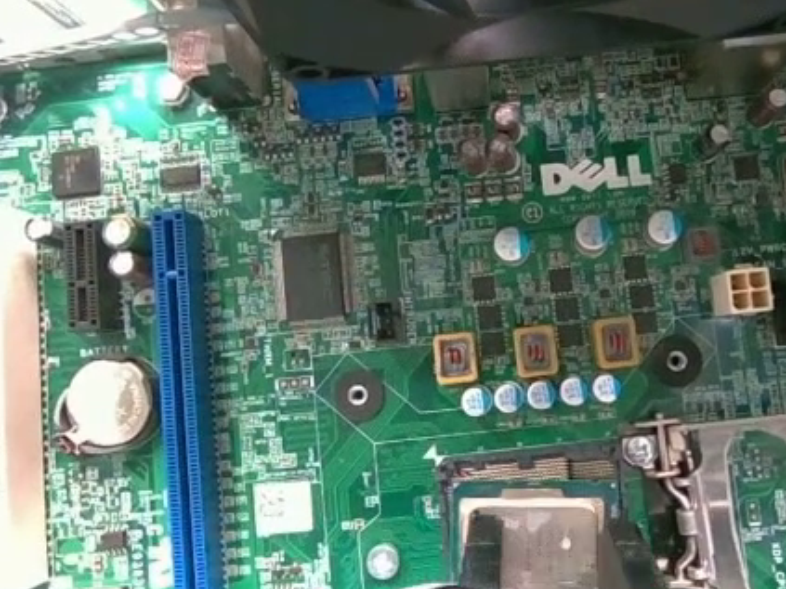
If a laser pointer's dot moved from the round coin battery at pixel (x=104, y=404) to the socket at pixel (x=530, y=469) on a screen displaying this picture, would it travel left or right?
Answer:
Right
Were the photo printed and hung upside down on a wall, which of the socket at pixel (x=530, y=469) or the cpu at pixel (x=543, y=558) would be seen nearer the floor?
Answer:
The socket
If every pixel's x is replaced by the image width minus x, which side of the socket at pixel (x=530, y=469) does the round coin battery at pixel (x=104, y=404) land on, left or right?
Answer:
Right
